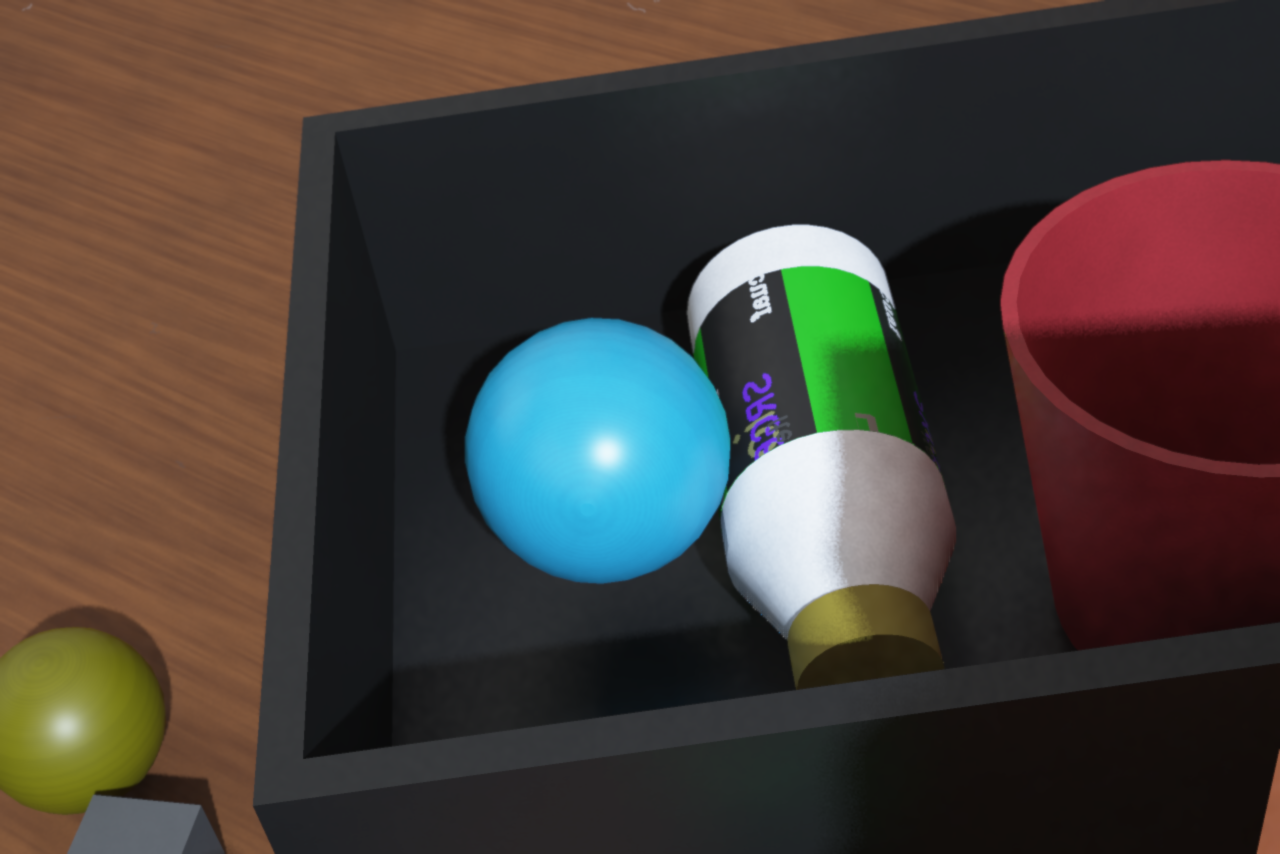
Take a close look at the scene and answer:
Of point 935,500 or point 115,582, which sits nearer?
point 935,500

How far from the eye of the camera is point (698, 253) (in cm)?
48.6

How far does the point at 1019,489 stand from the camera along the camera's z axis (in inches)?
17.33

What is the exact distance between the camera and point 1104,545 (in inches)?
14.17

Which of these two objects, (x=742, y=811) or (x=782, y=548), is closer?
(x=742, y=811)

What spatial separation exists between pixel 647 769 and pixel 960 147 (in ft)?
0.706

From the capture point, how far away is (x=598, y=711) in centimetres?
40.8

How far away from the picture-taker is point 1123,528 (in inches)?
13.79

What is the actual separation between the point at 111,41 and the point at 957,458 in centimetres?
34.5

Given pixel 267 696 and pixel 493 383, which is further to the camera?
pixel 493 383

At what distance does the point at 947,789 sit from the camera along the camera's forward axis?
328mm

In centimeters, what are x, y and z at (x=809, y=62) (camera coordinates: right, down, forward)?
(4.1, -8.7, 44.8)

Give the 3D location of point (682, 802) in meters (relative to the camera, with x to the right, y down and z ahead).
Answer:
(0.007, 0.065, 0.323)

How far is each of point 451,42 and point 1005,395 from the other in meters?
0.242

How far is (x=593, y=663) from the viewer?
418 mm

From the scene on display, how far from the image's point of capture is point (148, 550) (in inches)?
18.21

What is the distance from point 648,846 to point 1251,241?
179 millimetres

